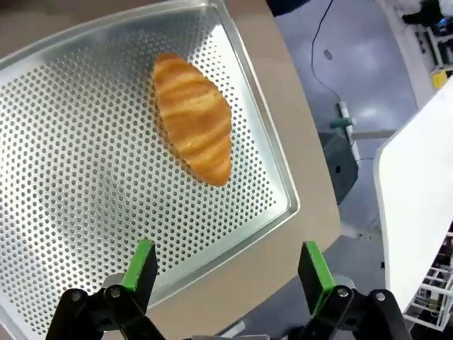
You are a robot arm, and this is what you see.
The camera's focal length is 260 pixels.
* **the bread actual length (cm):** 13.9
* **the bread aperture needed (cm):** 6.8
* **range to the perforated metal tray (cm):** 21.9
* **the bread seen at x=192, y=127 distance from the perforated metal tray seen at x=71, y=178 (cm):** 12.9
